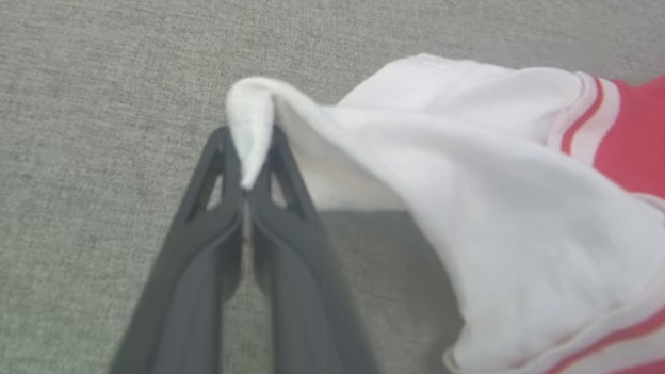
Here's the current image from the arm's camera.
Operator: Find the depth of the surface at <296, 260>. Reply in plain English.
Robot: Looks like 7.3 centimeters.
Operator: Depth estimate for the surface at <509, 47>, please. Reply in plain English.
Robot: Somewhere near 21.0 centimeters.
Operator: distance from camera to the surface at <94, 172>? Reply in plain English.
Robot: About 14.1 centimeters.
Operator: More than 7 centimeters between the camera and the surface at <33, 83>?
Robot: yes
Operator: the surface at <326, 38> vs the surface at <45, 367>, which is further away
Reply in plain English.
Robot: The more distant is the surface at <326, 38>.
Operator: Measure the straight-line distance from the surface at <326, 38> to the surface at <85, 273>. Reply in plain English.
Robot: The distance is about 11.3 centimeters.
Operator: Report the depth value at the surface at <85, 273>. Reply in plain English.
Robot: The surface at <85, 273> sits about 13.0 centimeters away.
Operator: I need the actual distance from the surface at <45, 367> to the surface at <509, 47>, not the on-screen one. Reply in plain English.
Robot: 19.1 centimeters
